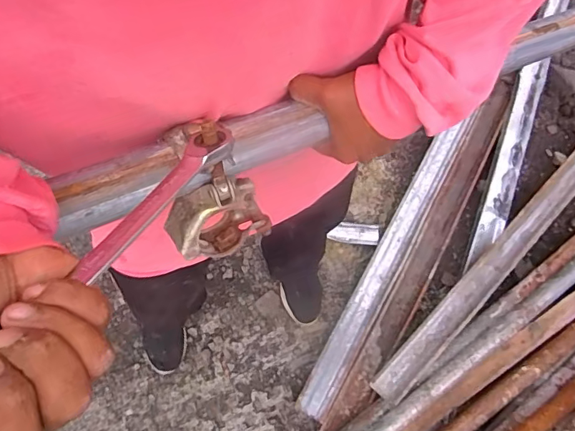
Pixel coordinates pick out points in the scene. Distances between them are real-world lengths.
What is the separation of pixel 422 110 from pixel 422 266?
1050 mm

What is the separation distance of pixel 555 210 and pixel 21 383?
59.43 inches

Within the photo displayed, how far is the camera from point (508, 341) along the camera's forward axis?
1.218 m

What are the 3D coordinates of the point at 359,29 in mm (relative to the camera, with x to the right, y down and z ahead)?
(55, -144, 360)

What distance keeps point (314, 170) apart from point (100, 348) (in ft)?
1.256

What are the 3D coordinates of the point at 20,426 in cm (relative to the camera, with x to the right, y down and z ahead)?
(-10.7, 8.5, 19.6)

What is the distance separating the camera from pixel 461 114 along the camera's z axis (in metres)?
0.415

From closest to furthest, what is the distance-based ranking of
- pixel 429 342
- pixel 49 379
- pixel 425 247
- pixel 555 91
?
pixel 49 379 < pixel 429 342 < pixel 425 247 < pixel 555 91

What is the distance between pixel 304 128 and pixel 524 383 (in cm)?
111.3

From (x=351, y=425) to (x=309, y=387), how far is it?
0.453 feet

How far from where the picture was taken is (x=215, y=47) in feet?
0.972

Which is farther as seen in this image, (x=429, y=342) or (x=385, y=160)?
(x=385, y=160)

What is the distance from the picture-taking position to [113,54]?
0.948ft

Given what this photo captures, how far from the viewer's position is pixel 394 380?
120.1 centimetres

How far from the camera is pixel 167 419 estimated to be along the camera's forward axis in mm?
1234

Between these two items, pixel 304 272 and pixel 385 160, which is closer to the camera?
pixel 304 272

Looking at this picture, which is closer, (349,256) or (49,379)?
(49,379)

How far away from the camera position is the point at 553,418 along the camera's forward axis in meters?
1.115

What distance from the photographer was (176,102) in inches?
13.80

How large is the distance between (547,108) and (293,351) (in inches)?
44.93

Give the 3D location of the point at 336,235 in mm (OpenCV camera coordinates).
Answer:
(148, 60, 1418)

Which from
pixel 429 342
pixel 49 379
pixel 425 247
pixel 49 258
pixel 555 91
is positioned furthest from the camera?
pixel 555 91

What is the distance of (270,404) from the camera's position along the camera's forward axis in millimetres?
1249
